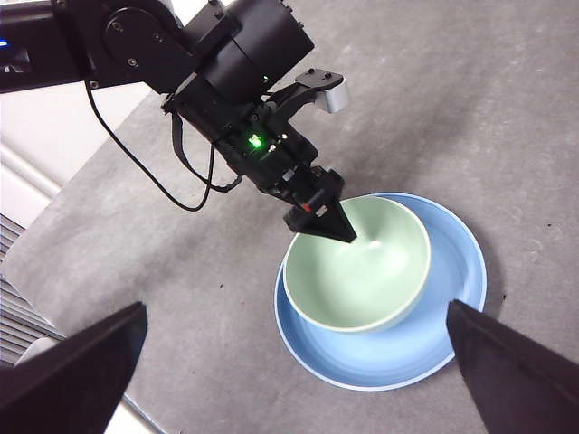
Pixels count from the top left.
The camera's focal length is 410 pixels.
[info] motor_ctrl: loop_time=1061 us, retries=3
- Estimate the camera's range to pixel (149, 157).
- roughly 720 mm
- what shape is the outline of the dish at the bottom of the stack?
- round
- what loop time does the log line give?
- 1061 us
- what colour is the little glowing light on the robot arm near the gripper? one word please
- green
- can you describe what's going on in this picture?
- a black robot arm with a gripper reaches down to the rim of a bowl that sits tilted in a wider, shallow dish. they're on a mottled grey-brown surface, with some white and ridged metallic things past its edge on the left. two dark, blurry shapes stick in at the lower left and right.
